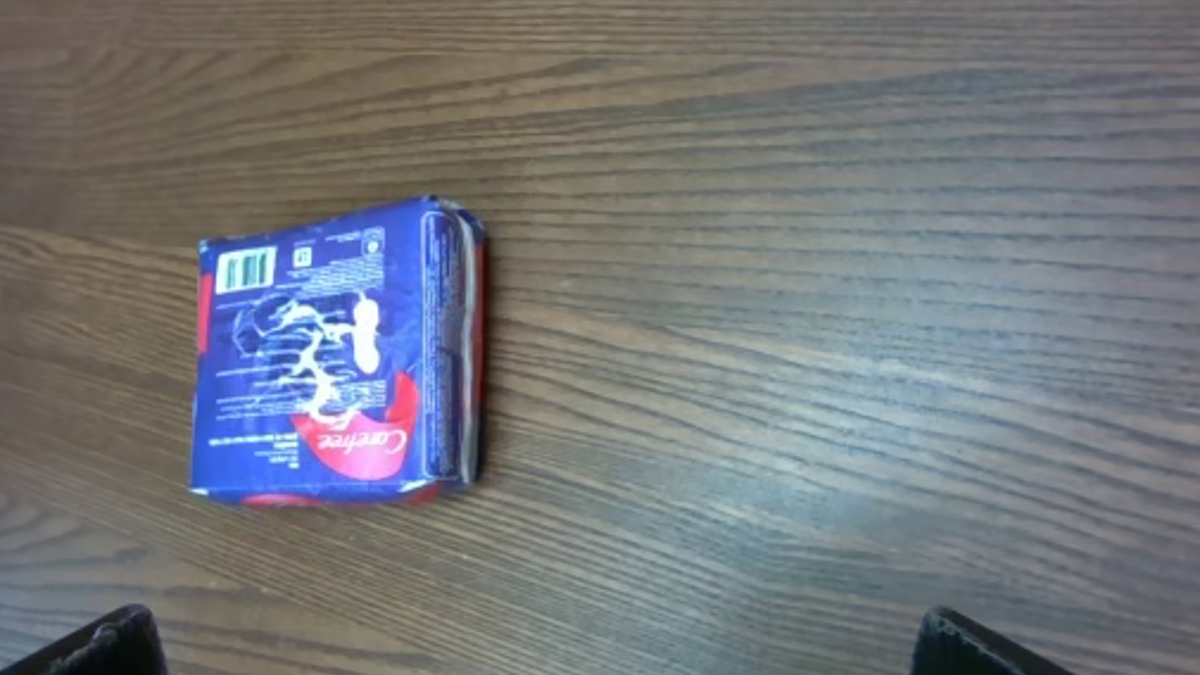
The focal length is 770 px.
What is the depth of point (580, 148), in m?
0.357
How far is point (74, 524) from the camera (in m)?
0.435
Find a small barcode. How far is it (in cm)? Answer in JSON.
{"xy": [245, 267], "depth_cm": 34.1}
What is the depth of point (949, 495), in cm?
27.9
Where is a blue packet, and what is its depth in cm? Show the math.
Pixel: (336, 414)
Endpoints: (333, 502), (342, 217)
Apparent size = sqrt((342 - 333)**2 + (502 - 217)**2) = 285 px
Physical size ~ 11.8 cm
Depth = focal length * physical size / apparent size = 770 * 11.8 / 285 = 31.9 cm
